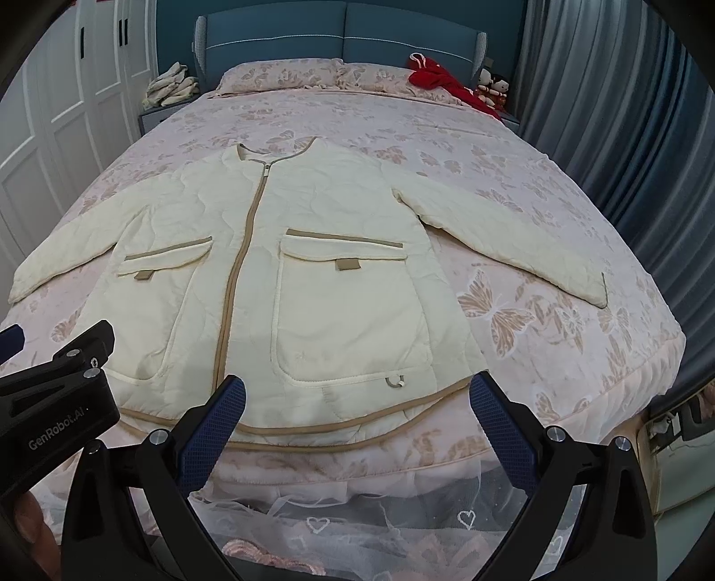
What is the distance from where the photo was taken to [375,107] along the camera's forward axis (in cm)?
93.9

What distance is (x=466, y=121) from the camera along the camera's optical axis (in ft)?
3.380

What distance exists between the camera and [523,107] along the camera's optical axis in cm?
147.0

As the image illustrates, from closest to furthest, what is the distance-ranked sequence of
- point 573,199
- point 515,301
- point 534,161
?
point 515,301
point 573,199
point 534,161

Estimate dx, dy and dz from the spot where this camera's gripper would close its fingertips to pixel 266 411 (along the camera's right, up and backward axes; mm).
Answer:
(-82, -61, -92)

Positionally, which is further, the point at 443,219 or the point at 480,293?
the point at 443,219

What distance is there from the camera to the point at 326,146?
53.7 cm

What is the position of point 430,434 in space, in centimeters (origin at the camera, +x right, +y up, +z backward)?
(6.9, -13.0, -24.2)

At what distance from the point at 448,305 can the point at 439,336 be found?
0.154 feet

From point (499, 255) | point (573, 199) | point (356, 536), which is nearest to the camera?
point (356, 536)

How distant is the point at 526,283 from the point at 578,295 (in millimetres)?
119

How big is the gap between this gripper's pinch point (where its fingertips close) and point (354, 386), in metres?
0.121

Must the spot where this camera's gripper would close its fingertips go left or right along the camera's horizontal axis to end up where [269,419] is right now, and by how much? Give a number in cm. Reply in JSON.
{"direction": "left", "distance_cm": 7.9}

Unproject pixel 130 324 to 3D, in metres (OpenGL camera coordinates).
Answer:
(-0.265, -0.028, -0.240)

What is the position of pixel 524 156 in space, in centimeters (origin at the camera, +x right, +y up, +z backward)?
(66.0, 57.8, -85.3)

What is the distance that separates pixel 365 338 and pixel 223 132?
0.818m

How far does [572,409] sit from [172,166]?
948 mm

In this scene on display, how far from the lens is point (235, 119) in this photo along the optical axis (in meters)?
0.756

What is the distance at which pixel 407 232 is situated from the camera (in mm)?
394

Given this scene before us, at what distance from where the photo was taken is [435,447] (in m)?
0.234

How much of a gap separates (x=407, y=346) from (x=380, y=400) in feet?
0.202

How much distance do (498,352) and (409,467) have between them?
0.567 ft

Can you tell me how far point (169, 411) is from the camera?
0.653 feet

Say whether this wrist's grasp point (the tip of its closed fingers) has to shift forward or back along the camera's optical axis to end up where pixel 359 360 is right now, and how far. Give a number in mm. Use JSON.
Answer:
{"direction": "forward", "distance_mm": 127}

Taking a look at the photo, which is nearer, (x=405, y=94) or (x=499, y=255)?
(x=499, y=255)

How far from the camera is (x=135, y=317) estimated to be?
0.247 meters
